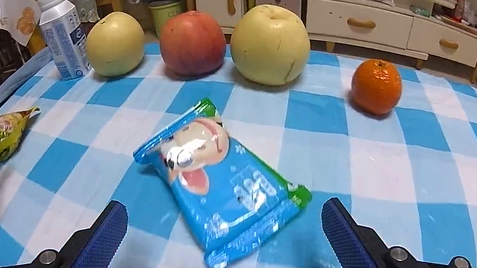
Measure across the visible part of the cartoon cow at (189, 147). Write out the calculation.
Real size ≈ 3.6 cm
Endpoints: (170, 138), (218, 162)
Size in pixels = √((218 − 170)² + (162 − 138)²) = 54 px
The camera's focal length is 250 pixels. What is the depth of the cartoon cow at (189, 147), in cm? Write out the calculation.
Distance from the camera = focal length × real size / size in pixels = 250 × 3.6 / 54 = 16.7 cm
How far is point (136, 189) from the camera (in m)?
0.17
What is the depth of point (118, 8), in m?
1.15
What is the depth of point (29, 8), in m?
0.86
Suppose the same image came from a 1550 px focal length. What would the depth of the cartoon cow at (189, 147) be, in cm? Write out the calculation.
Distance from the camera = focal length × real size / size in pixels = 1550 × 3.6 / 54 = 103.3 cm
